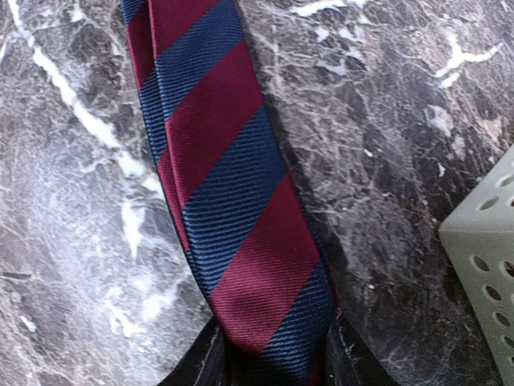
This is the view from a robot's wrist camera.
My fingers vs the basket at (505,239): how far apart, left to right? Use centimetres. 6.7 cm to the right
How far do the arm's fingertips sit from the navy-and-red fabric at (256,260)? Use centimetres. approx. 2.9 cm
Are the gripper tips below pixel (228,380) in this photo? no
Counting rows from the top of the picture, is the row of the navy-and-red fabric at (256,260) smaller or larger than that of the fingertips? smaller
